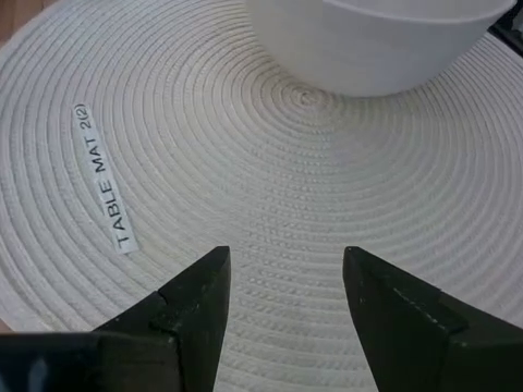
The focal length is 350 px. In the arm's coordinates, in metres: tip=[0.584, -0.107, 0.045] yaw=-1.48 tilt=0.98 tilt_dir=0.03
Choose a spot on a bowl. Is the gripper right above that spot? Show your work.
Bowl: pixel (373, 39)
Where the gripper would land: (271, 306)
Gap right in the picture ≈ 0.037 m
Gap up in the picture ≈ 0.094 m
Picture right, in the arm's axes = (cos(yaw), sin(yaw)) = (cos(-1.48), sin(-1.48)) = (0.091, -0.996)
Picture up, in the arm's axes = (-sin(yaw), cos(yaw)) = (0.996, 0.091)
Move = gap right × picture right + gap up × picture up = 0.037 × (0.091, -0.996) + 0.094 × (0.996, 0.091) = (0.097, -0.028) m
New position = tip + move = (0.584, -0.107) + (0.097, -0.028) = (0.681, -0.135) m
Length of the move = √(0.097² + (-0.028)²) = 0.101 m
Lined up (within 0.02 m)? 0.101 ≥ 0.02, so no
